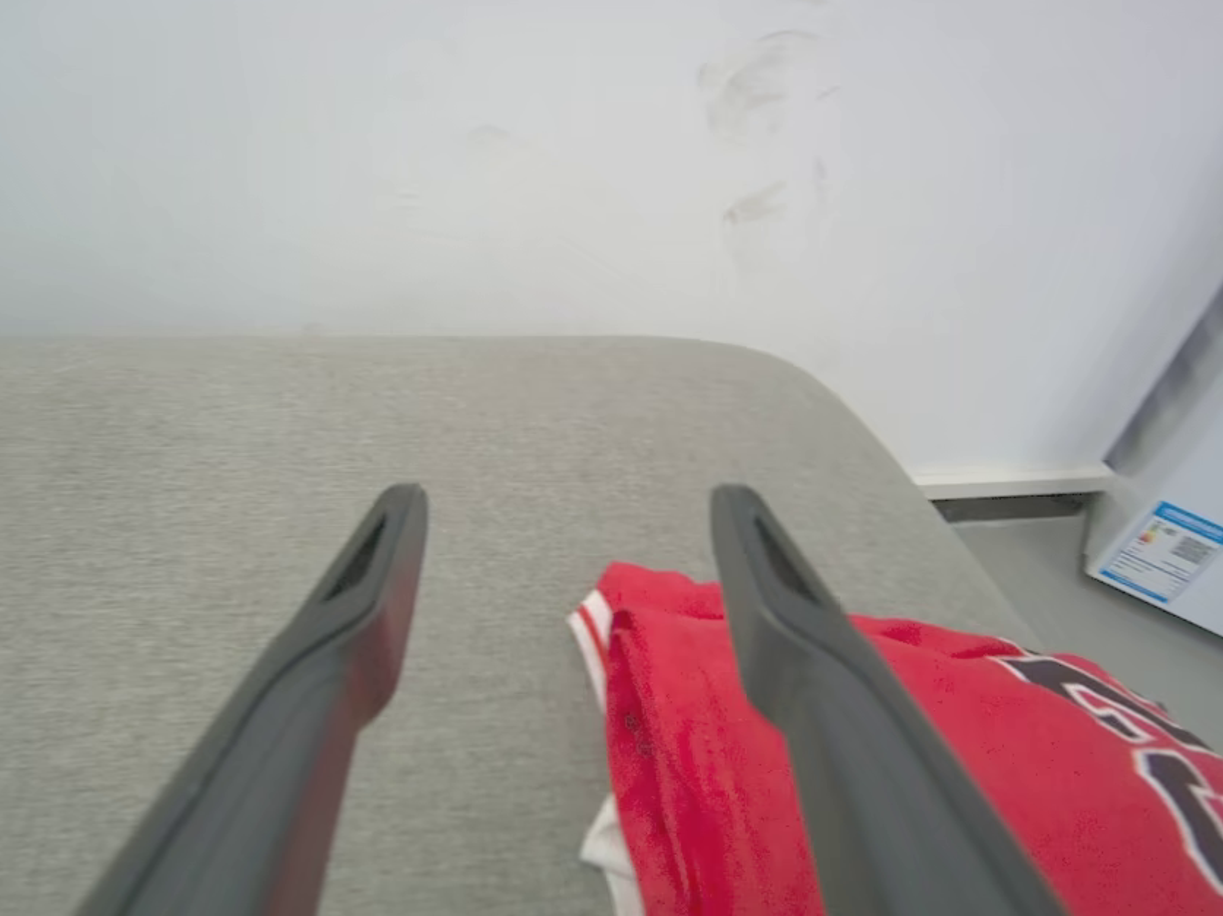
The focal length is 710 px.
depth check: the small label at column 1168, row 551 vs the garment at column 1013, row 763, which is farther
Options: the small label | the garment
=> the small label
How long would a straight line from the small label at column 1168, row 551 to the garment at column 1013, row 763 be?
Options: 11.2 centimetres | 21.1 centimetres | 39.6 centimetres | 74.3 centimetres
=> 74.3 centimetres
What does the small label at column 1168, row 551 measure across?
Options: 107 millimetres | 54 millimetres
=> 107 millimetres
